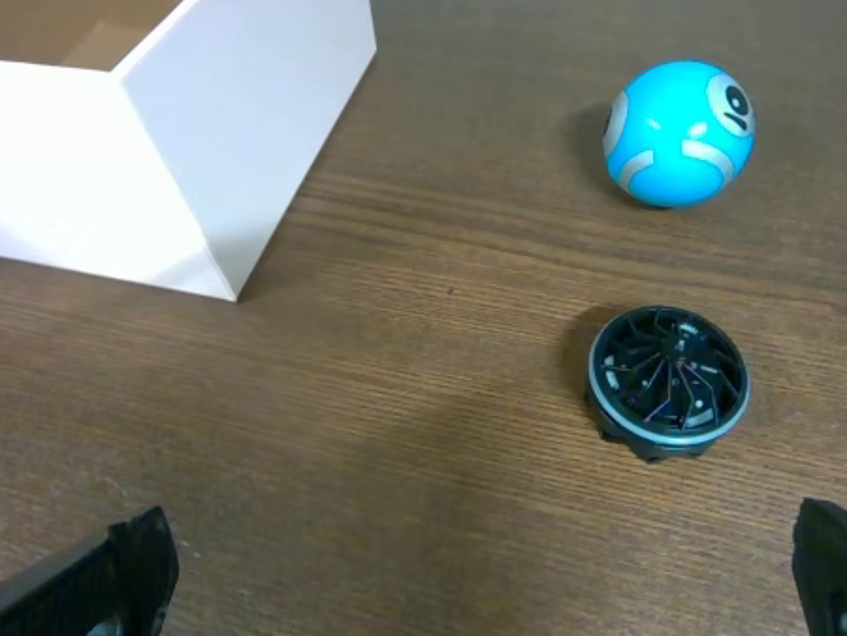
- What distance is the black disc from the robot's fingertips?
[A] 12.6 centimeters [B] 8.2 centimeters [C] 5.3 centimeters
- A
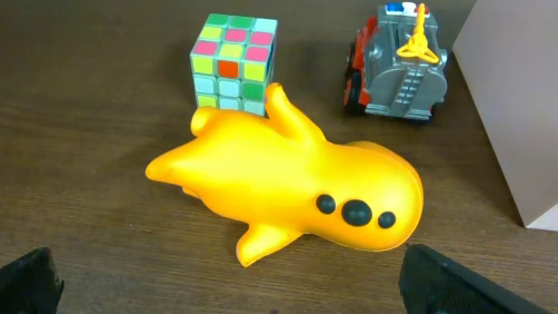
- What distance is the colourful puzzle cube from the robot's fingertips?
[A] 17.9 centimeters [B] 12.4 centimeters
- A
